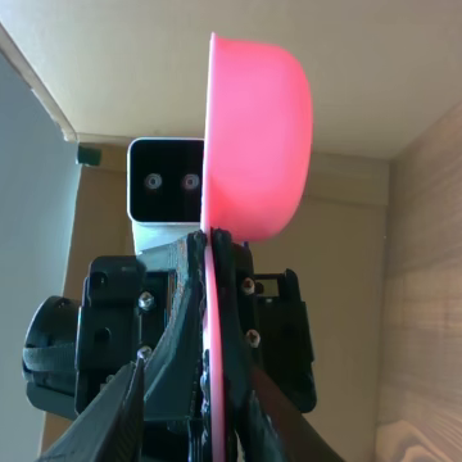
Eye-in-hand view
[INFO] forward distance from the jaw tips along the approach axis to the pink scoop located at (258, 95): 59 millimetres
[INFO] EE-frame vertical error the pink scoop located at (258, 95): up 56 millimetres
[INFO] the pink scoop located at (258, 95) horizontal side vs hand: right
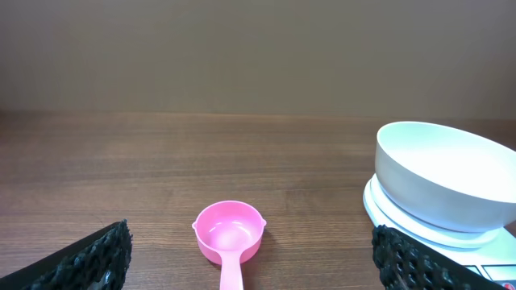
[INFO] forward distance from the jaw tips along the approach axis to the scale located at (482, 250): 129 millimetres
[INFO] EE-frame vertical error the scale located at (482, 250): down 151 millimetres
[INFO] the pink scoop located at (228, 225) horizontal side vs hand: left
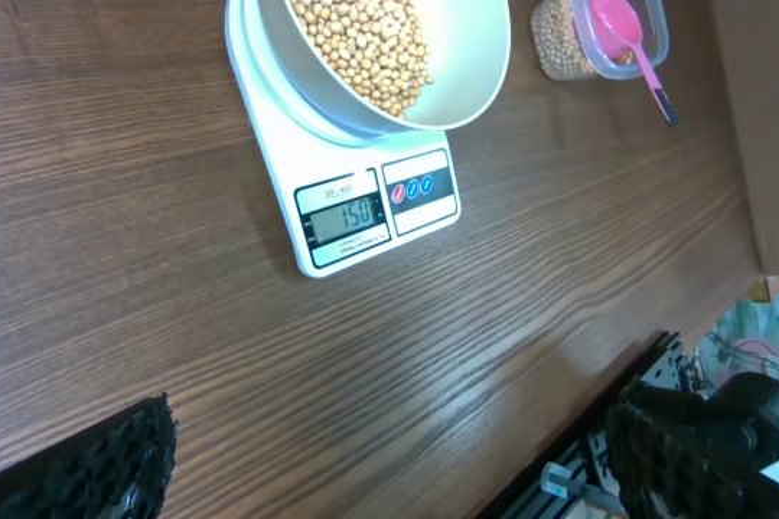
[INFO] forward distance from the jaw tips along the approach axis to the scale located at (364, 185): 251 millimetres
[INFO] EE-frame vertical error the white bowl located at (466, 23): up 78 millimetres
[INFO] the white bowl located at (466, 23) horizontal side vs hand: right
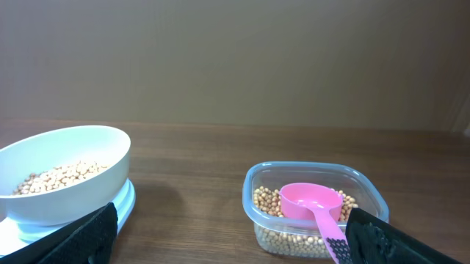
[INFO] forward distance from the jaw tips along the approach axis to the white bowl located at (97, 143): 265 millimetres
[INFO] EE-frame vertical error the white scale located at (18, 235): down 152 millimetres
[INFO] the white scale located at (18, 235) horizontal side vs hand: left
